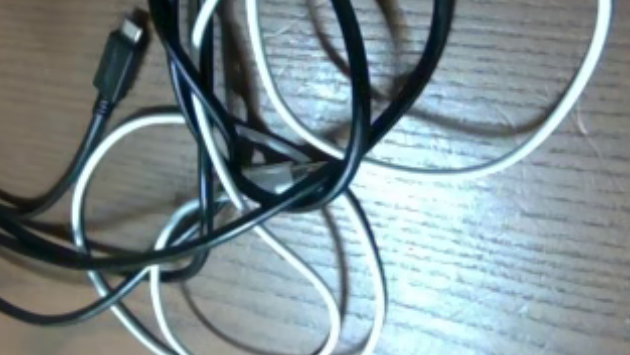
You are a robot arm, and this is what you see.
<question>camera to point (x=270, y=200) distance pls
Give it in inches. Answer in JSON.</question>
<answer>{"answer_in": 7.6}</answer>
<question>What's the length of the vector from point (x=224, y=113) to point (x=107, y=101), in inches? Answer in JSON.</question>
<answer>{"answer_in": 1.7}</answer>
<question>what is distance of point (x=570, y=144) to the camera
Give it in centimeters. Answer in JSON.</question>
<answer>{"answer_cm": 17.3}</answer>
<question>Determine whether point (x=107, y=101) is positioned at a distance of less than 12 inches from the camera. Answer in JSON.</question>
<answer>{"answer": true}</answer>
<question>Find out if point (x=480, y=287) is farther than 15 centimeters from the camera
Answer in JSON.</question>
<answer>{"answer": true}</answer>
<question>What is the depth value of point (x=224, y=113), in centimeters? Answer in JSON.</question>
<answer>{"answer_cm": 18.8}</answer>
